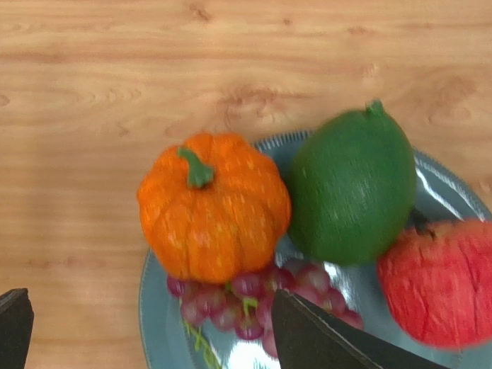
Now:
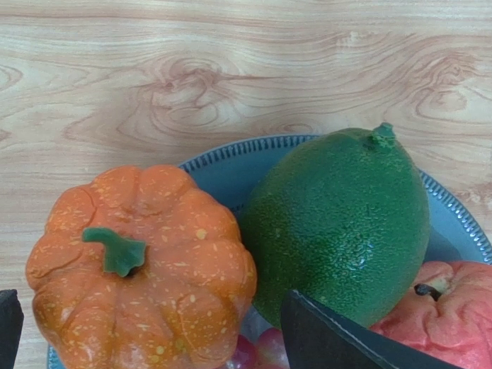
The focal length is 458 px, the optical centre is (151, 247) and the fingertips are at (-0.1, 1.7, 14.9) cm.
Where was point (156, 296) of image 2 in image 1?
[219, 198]
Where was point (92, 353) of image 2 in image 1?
[176, 232]
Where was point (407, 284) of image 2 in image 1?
[401, 213]
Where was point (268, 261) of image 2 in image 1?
[299, 195]
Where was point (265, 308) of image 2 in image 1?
[297, 237]
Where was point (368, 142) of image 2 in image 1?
[365, 112]
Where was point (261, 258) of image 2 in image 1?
[294, 193]
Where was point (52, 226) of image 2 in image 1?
[157, 164]
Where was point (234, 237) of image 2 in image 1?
[273, 171]
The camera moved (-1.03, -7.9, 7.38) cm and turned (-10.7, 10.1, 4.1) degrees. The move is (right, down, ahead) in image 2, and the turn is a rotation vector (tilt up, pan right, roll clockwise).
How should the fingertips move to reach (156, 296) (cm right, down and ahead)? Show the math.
In image 1: (219, 198)
Lens distortion: small
Without the rotation = (219, 198) rotated by (10.7, -10.1, -4.1) degrees = (132, 107)
Parallax in y = 107 - 296 = -189 px
Pixels from centre = 107 - 247 = -140 px
Depth = (focal length × move down - pixels from centre × move ahead) / parallax = (458 × (-7.9) - (-140) × 7.38) / (-189) = (-3618.2 - (-1033.2)) / (-189) = -2585 / (-189) = 13.7 cm
Right of the camera = (x - centre x) × depth / focal length = (156 - 151) × 13.7 / 458 = 0.1 cm
Down from the camera = (y - centre y) × depth / focal length = (296 - 247) × 13.7 / 458 = 1.5 cm
Offset = (right, down, depth) - fingertips = (0.1, 1.5, 13.7) - (-0.1, 1.7, 14.9) = (0.2, -0.2, -1.2) cm
Would the fingertips close on that exact spot? maybe
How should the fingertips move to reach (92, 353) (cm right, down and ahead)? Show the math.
In image 1: (176, 232)
Lens distortion: small
Without the rotation = (176, 232) rotated by (10.7, -10.1, -4.1) degrees = (90, 145)
Parallax in y = 145 - 353 = -208 px
Pixels from centre = 145 - 247 = -102 px
Depth = (focal length × move down - pixels from centre × move ahead) / parallax = (458 × (-7.9) - (-102) × 7.38) / (-208) = (-3618.2 - (-752.76)) / (-208) = -2865.44 / (-208) = 13.8 cm
Right of the camera = (x - centre x) × depth / focal length = (92 - 151) × 13.8 / 458 = -1.8 cm
Down from the camera = (y - centre y) × depth / focal length = (353 - 247) × 13.8 / 458 = 3.2 cm
Offset = (right, down, depth) - fingertips = (-1.8, 3.2, 13.8) - (-0.1, 1.7, 14.9) = (-1.7, 1.5, -1.1) cm
Would the fingertips close on that exact spot? yes
